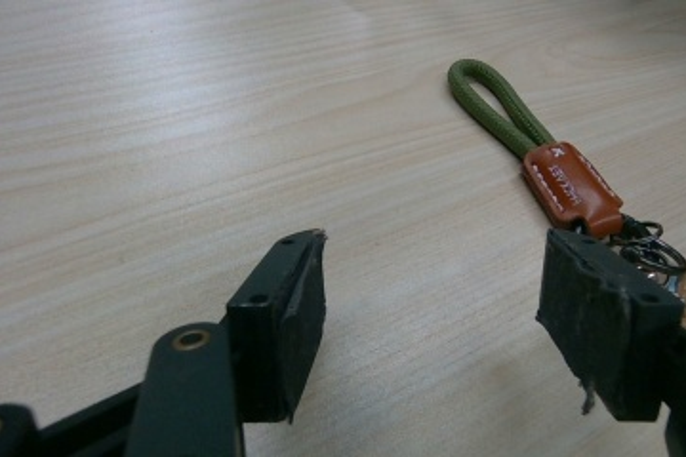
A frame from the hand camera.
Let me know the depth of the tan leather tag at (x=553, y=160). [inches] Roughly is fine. The tan leather tag at (x=553, y=160) appears at a camera distance of 6 inches.
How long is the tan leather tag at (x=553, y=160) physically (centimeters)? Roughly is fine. Along its longest axis, the tan leather tag at (x=553, y=160) measures 4 centimeters.
